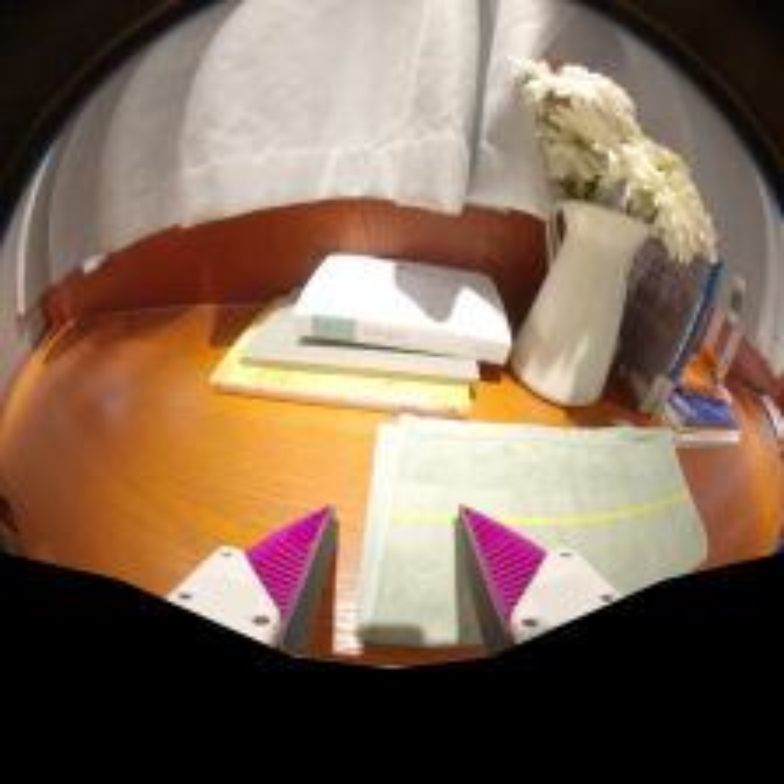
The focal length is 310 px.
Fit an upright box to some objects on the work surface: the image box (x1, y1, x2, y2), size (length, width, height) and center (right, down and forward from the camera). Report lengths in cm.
yellow book: [210, 298, 472, 420], [27.2, 9.1, 1.9], [-5.8, -1.8, 31.6] cm

